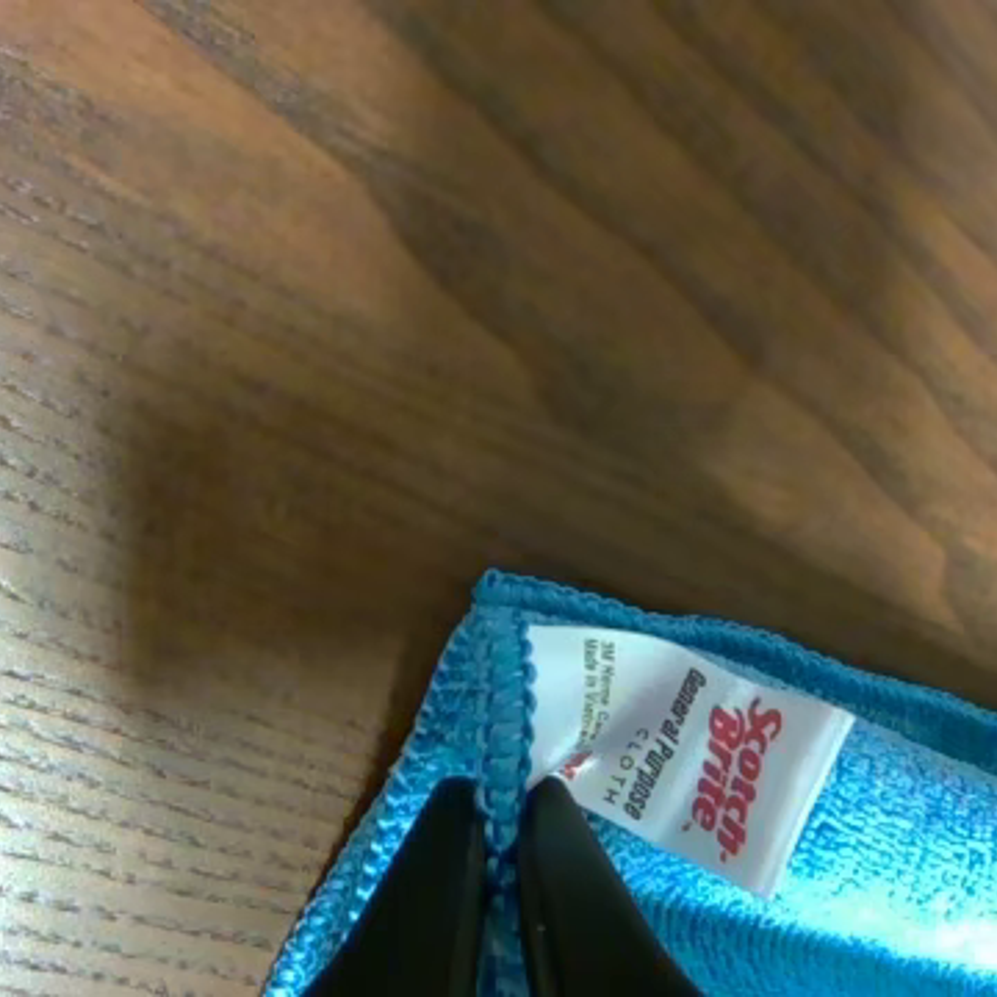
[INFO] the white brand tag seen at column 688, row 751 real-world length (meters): 0.037
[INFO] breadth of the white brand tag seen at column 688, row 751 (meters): 0.025
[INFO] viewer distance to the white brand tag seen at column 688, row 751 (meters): 0.116
